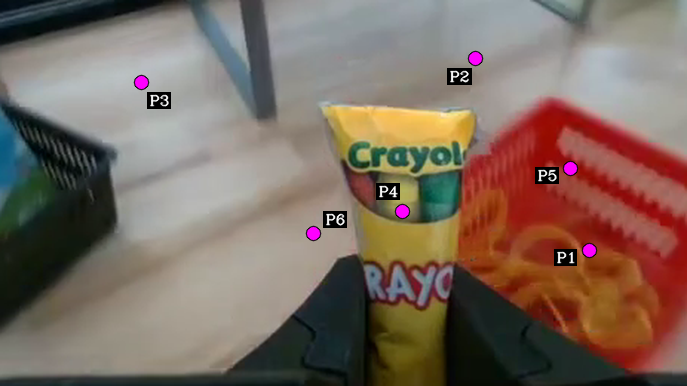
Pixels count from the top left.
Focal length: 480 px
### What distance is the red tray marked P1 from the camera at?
25.8 centimeters, roughly.

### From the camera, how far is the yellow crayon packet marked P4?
Roughly 8.2 centimeters.

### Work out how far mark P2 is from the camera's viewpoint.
Maybe 40.9 centimeters.

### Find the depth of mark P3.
Maybe 39.6 centimeters.

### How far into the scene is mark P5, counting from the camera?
The camera is 27.5 centimeters from mark P5.

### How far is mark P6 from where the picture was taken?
28.2 centimeters, roughly.

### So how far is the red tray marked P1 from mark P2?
Just about 21.1 centimeters.

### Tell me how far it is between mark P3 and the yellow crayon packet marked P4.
roughly 37.0 centimeters

